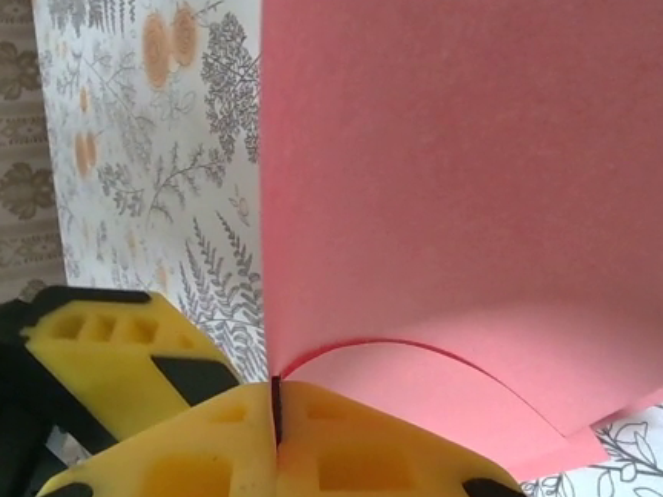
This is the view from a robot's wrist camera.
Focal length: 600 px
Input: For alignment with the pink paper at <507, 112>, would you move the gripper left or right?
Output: That's right.
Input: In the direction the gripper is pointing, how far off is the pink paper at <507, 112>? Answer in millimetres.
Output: Close to 50 millimetres.
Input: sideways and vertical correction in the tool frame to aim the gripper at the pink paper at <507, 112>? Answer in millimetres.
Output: It's 49 millimetres right and 33 millimetres up in the gripper's frame.
